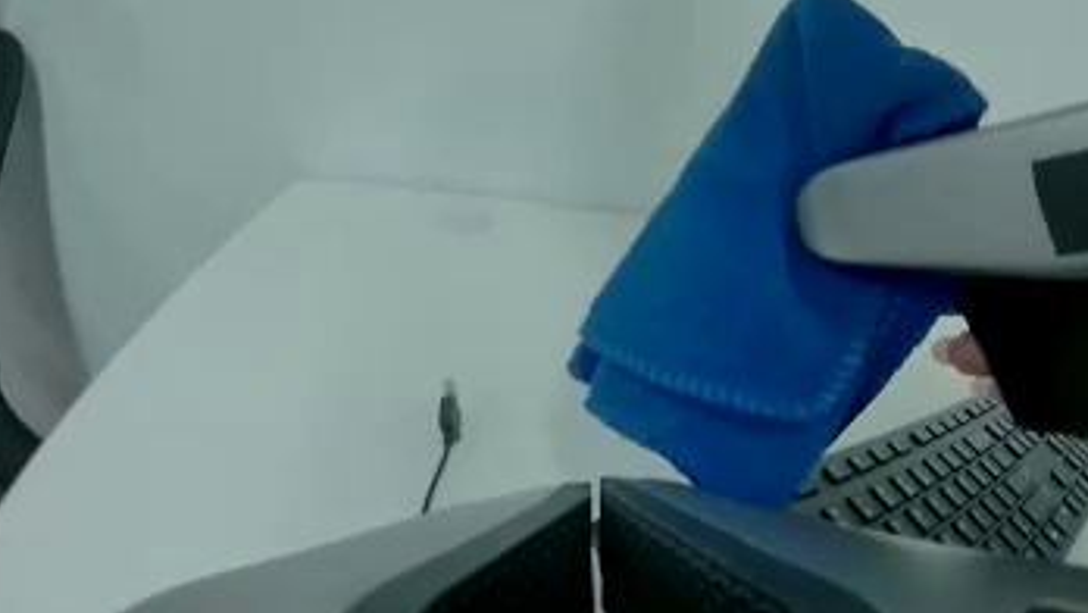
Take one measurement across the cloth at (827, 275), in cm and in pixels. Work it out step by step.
Real span ≈ 7.8 cm
Opposite edges: (680, 180), (921, 337)
Span in the image = √((921 - 680)² + (337 - 180)²) = 288 px
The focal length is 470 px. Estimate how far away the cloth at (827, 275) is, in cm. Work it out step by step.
Distance = focal length · real span / span in the image = 470 · 7.8 / 288 = 12.7 cm
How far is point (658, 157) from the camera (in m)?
0.59
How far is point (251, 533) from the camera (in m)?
0.14
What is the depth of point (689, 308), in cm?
12.7
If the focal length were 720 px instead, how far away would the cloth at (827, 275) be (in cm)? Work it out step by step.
Distance = focal length · real span / span in the image = 720 · 7.8 / 288 = 19.5 cm
